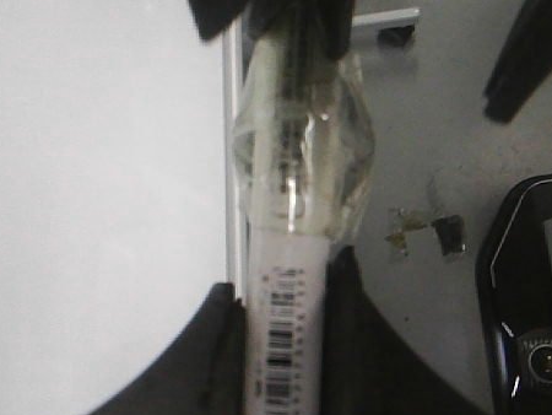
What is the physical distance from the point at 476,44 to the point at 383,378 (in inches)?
43.21

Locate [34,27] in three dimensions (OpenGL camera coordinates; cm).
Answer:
(-13.3, 9.9, -33.5)

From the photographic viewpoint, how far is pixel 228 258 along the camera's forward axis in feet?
1.352

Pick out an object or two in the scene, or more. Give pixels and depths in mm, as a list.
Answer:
- marker (282, 350): 107 mm

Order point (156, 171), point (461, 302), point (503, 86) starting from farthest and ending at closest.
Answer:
point (461, 302) → point (156, 171) → point (503, 86)

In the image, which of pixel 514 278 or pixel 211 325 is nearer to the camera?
pixel 211 325

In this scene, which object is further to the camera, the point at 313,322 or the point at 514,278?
the point at 514,278

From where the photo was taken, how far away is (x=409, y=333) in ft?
3.287

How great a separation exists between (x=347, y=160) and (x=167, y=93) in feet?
0.983

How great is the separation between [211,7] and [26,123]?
0.228m

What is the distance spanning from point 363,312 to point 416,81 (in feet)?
3.428

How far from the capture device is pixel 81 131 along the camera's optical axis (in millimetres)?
347

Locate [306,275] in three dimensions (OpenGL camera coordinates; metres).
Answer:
(0.005, -0.012, -0.107)

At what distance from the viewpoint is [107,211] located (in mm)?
352

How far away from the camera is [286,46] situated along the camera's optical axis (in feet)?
0.358

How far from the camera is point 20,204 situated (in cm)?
31.8

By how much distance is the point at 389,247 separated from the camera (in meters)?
1.041

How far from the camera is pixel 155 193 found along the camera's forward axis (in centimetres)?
37.8
